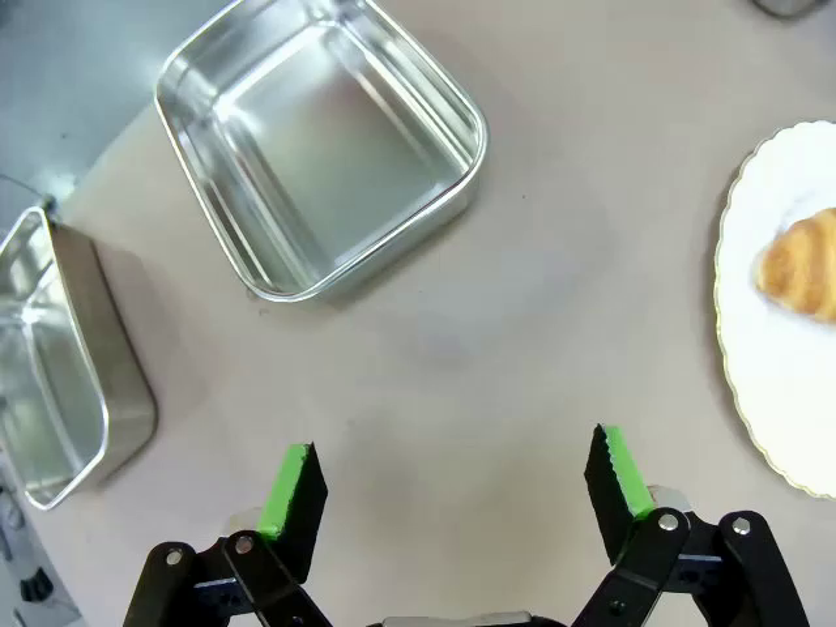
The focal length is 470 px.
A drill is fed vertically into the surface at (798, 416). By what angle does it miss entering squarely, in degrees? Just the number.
9
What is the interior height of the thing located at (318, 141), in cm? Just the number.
5.5
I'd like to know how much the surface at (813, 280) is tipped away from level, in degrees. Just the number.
25
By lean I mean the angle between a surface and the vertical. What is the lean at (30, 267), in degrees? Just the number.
10
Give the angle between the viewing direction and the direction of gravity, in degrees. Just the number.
11
